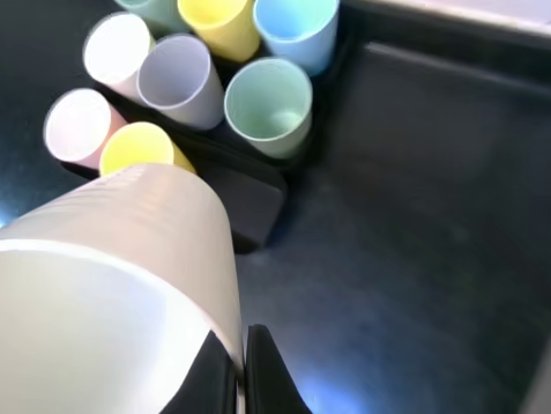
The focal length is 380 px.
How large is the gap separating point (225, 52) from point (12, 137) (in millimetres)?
321

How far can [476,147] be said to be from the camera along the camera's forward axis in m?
0.362

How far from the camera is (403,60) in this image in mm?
389

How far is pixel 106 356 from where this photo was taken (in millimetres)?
129

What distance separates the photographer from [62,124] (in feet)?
1.146

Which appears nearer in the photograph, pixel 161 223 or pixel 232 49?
pixel 161 223

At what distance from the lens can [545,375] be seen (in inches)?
12.58

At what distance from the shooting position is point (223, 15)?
0.356m

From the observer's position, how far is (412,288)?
1.145 ft

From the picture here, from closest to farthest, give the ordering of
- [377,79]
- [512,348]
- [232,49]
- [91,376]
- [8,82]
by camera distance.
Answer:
[91,376], [512,348], [232,49], [377,79], [8,82]

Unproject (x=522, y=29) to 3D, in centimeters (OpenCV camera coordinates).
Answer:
(20.0, -14.5, 32.9)

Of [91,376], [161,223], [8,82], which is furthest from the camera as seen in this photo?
[8,82]

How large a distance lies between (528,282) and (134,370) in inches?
13.01

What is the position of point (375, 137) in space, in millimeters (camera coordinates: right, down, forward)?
(96, -68, 380)

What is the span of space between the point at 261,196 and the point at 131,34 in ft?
0.673

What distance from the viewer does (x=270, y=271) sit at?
373 millimetres

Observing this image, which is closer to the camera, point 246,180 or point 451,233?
point 451,233

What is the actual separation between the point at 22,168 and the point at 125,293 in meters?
0.423

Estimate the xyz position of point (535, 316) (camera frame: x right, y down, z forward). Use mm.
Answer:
(211, 90, 329)

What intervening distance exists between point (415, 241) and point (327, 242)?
0.078 meters

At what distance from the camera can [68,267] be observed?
0.427 ft

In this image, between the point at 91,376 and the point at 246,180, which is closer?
the point at 91,376

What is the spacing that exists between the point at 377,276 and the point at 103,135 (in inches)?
11.20
